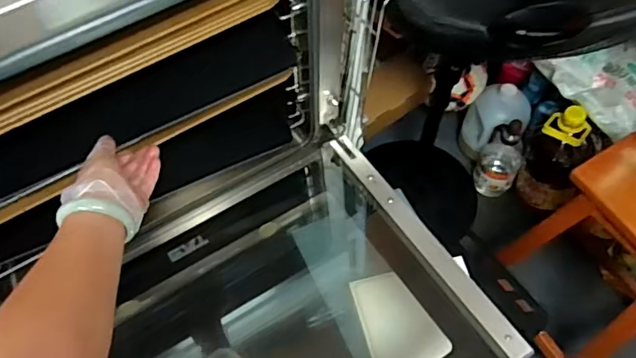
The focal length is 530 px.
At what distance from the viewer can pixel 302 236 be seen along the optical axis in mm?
1055

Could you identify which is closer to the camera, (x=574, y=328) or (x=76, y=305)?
(x=76, y=305)

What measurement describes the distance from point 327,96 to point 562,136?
815 millimetres

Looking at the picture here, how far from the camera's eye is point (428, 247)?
73.4 centimetres

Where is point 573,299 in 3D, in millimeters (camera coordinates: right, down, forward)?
(721, 344, 1478)

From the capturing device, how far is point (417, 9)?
0.809 m

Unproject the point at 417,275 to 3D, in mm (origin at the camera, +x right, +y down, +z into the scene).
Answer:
(140, 137, 737)

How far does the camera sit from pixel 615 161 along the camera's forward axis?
100.0 centimetres

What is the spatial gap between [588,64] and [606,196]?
1.857 ft

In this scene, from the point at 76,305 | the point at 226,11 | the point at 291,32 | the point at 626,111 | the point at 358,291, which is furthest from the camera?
the point at 626,111

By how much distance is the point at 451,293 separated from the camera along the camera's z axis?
69.8cm

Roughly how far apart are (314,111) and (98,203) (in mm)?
398

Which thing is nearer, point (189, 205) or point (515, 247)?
point (189, 205)

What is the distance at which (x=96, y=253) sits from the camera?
406mm

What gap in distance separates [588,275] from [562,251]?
0.093 metres

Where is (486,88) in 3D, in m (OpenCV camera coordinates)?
(0.489, -0.259, 1.570)

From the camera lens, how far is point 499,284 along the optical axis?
1.124 metres

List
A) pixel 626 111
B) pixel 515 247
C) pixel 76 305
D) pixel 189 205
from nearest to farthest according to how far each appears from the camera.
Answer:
pixel 76 305
pixel 189 205
pixel 515 247
pixel 626 111

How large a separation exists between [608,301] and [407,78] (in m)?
0.821

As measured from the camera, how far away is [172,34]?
0.605 metres

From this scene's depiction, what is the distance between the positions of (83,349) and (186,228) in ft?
1.532

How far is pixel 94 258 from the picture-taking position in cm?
39.8

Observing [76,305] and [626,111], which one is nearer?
[76,305]
